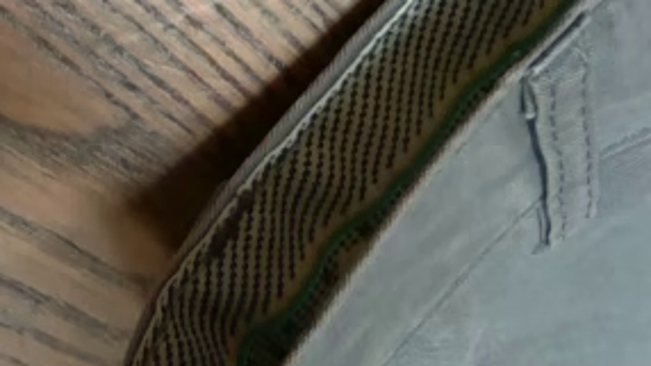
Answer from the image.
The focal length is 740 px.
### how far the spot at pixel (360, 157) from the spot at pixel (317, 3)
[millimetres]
25

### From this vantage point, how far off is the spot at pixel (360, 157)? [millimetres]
121

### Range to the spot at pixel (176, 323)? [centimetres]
11.3

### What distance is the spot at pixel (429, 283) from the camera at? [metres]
0.140

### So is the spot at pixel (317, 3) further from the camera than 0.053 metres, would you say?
yes

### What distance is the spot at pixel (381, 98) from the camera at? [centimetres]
11.9

